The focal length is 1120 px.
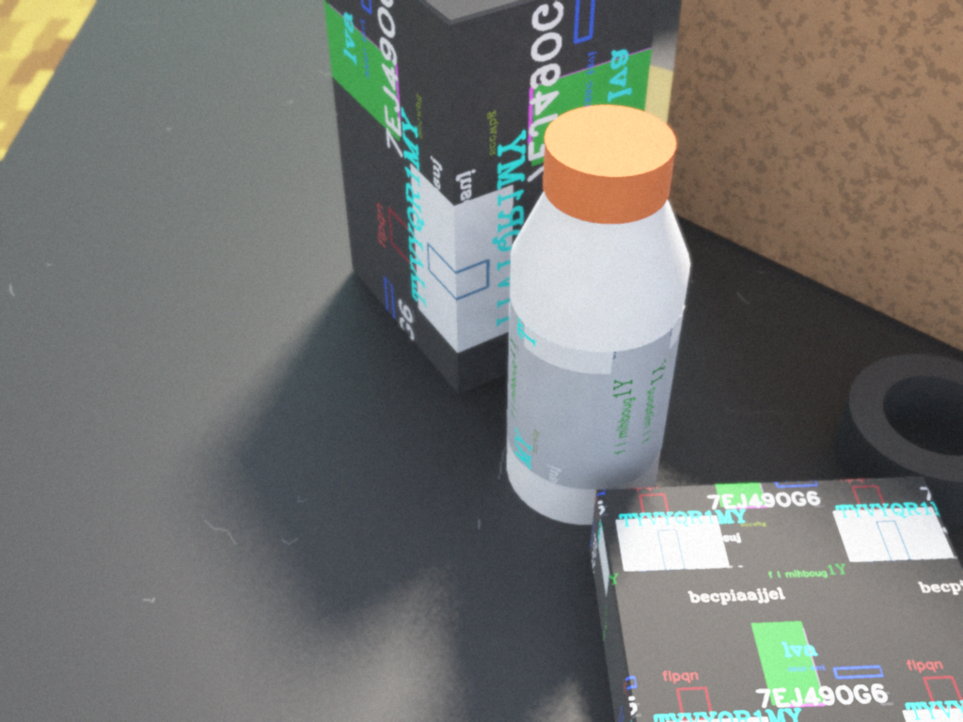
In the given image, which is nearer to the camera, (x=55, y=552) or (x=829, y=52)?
(x=55, y=552)

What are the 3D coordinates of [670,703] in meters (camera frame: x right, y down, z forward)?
(0.042, 0.076, 0.248)

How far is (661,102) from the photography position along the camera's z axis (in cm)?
47.8

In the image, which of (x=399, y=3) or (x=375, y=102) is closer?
(x=399, y=3)

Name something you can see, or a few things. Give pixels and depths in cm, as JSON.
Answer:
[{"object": "bottle", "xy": [594, 313], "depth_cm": 26.4}]

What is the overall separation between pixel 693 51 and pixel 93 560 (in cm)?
25.1

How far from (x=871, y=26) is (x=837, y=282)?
93 millimetres

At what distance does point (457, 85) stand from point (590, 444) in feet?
0.32

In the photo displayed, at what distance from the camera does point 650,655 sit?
25.7 centimetres

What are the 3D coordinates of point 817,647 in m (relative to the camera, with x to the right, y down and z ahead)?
(0.078, 0.066, 0.258)

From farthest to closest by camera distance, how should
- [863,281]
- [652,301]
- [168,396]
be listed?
1. [863,281]
2. [168,396]
3. [652,301]

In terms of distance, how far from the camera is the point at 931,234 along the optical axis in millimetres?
353

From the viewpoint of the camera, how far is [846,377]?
0.36 m

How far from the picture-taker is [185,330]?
14.92 inches

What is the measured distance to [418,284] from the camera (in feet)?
1.15

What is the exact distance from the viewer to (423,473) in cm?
33.2

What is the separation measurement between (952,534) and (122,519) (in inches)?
9.29

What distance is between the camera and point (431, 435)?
34.3cm
